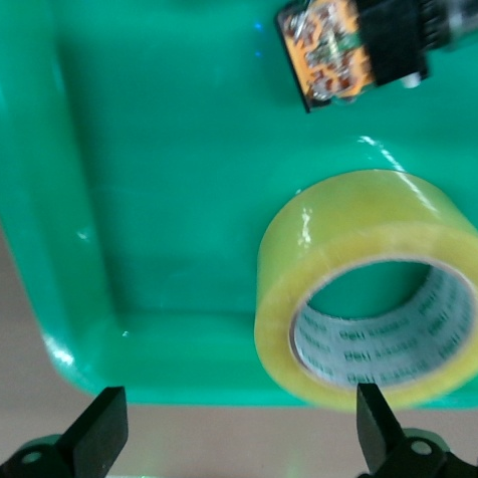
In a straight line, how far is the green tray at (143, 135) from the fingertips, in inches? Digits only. 4.6
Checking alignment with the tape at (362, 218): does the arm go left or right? right
